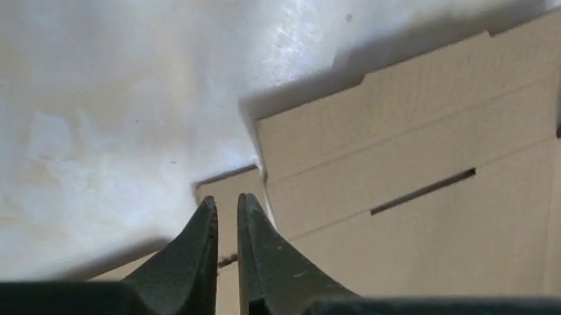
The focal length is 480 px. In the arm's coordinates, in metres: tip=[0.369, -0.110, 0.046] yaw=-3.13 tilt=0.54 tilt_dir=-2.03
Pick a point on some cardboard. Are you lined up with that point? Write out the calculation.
Cardboard: at (435, 198)
Spot straight below the gripper: (209, 166)
Offset right in the image ≈ 0.099 m
Offset up in the image ≈ -0.025 m
Image right, in the arm's axes = (cos(yaw), sin(yaw)) = (cos(-3.13), sin(-3.13)) = (-1.000, -0.012)
Image up, in the arm's axes = (-sin(yaw), cos(yaw)) = (0.012, -1.000)
Move = offset right × image right + offset up × image up = 0.099 × (-1.000, -0.012) + (-0.025) × (0.012, -1.000) = (-0.099, 0.024) m
Target = tip + move = (0.369, -0.110) + (-0.099, 0.024) = (0.270, -0.086) m
Length of the move = √((-0.099)² + 0.024²) = 0.102 m
Lined up (within 0.02 m)? 0.102 ≥ 0.02, so no
